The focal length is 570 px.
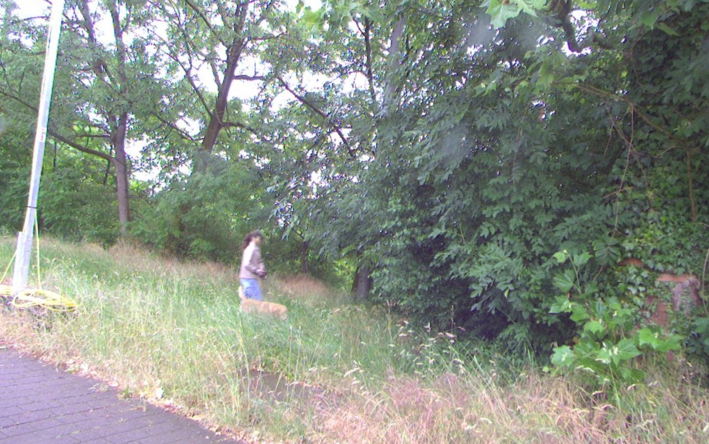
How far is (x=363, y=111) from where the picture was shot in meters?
5.06

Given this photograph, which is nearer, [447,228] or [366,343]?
[447,228]

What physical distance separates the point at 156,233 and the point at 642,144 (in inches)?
563

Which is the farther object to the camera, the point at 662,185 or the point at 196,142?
the point at 196,142

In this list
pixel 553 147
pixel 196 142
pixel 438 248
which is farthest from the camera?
pixel 196 142

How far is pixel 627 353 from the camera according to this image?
3361 millimetres

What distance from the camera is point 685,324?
390 centimetres

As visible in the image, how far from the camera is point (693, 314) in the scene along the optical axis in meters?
3.94

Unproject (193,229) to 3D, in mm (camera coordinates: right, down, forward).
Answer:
(-4800, 235, 17248)

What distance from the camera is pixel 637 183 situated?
417 centimetres

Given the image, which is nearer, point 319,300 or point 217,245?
point 319,300

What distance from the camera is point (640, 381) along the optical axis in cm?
354

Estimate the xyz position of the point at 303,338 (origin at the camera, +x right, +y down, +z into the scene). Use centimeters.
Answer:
(-59, 133, 665)

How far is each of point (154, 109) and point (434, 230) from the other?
497 inches

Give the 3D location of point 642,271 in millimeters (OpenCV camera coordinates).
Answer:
(2137, 345, 4051)

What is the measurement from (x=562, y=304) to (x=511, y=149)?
1.25 metres

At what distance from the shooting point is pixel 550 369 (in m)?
4.44

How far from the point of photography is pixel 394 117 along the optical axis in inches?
205

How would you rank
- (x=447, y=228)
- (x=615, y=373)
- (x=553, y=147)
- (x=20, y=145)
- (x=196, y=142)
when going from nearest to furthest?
(x=615, y=373), (x=553, y=147), (x=447, y=228), (x=20, y=145), (x=196, y=142)

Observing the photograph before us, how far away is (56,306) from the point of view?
18.6 ft

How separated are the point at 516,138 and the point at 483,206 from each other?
0.66 m

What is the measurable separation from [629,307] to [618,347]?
31 centimetres

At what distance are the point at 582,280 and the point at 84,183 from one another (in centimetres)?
1932
